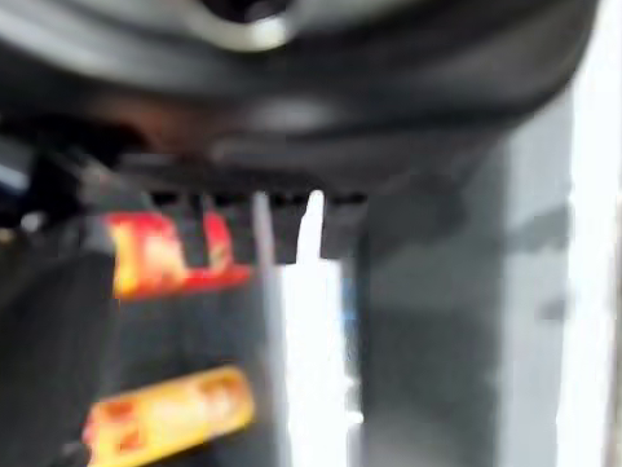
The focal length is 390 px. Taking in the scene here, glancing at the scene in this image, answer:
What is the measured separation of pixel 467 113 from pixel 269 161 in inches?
1.18

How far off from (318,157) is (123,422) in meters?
0.362

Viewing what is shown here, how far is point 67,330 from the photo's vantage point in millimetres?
79

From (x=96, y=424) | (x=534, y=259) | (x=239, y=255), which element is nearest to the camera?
(x=239, y=255)

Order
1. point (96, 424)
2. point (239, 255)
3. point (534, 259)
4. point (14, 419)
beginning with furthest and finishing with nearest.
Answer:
point (534, 259), point (96, 424), point (239, 255), point (14, 419)

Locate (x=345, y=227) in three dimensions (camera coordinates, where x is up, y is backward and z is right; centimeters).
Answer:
(0.2, -11.6, 1.0)

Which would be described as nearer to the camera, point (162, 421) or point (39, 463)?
point (39, 463)

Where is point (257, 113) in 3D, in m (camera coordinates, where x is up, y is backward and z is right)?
(0.016, -0.054, -0.007)

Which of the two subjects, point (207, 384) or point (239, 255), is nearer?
point (239, 255)

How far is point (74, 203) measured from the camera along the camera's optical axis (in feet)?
0.241

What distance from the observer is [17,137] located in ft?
0.198

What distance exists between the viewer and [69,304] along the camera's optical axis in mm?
77

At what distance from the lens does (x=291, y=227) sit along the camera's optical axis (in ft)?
0.358

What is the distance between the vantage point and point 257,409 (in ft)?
1.271

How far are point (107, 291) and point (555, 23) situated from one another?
0.096 metres

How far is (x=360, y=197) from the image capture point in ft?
0.330

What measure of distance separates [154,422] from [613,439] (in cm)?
66.5

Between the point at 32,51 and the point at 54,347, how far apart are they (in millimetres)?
58

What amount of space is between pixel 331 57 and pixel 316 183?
28mm

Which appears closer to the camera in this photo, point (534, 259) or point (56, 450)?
point (56, 450)

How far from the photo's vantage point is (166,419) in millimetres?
342

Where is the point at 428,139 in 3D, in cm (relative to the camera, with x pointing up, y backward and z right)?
(1.4, -6.1, 1.7)

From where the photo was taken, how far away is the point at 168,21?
46mm
